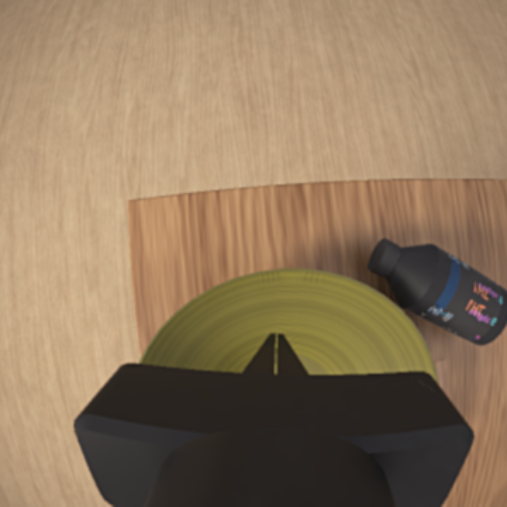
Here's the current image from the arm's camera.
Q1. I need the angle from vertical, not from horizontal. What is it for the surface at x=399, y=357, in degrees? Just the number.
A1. 47

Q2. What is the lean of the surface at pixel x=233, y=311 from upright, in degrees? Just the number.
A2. 48

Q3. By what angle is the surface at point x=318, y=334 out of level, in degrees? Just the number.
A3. 39

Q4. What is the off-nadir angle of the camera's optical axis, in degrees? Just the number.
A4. 5

